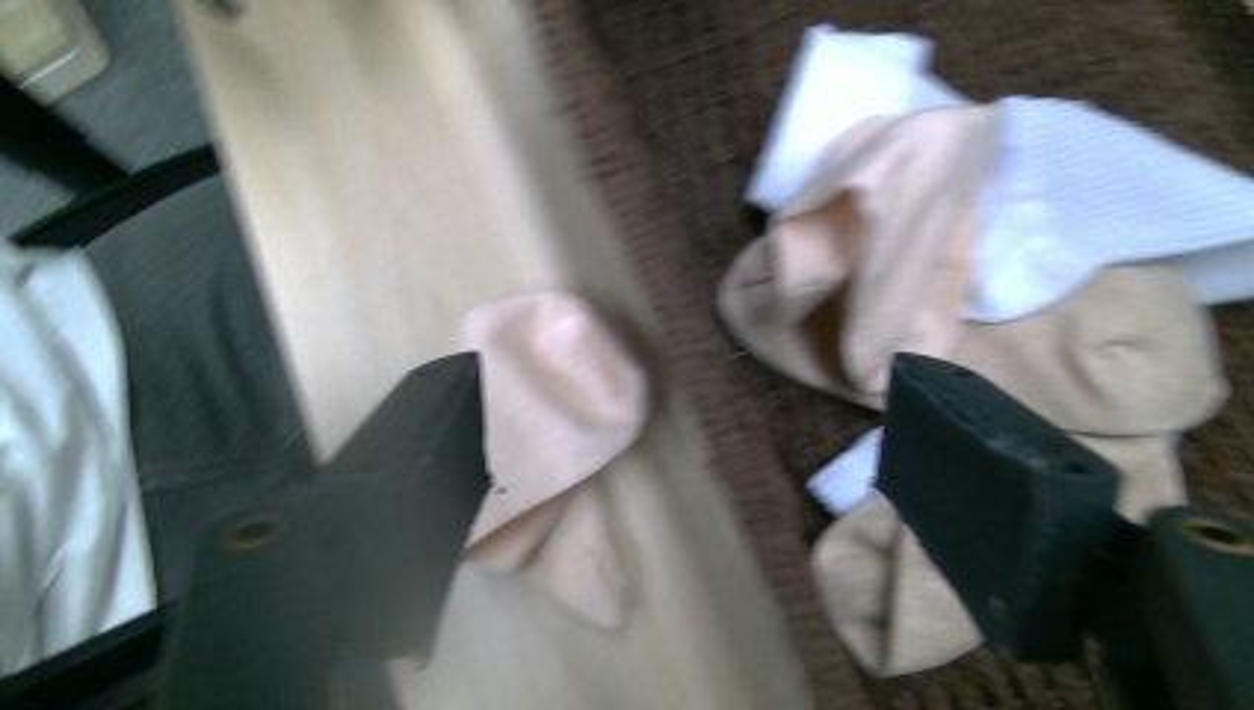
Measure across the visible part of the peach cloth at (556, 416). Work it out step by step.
Actual span ≈ 12.5 cm
Edges: (552, 293), (564, 600)
Span in pixels = √((564 - 552)² + (600 - 293)²) = 307 px
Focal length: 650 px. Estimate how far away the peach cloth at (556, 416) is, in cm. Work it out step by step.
Distance from the camera = focal length × actual span / span in pixels = 650 × 12.5 / 307 = 26.5 cm
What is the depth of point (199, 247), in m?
0.376
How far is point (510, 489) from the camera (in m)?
0.263
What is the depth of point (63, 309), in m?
0.361
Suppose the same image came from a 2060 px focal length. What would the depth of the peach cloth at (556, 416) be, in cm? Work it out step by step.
Distance from the camera = focal length × actual span / span in pixels = 2060 × 12.5 / 307 = 83.9 cm
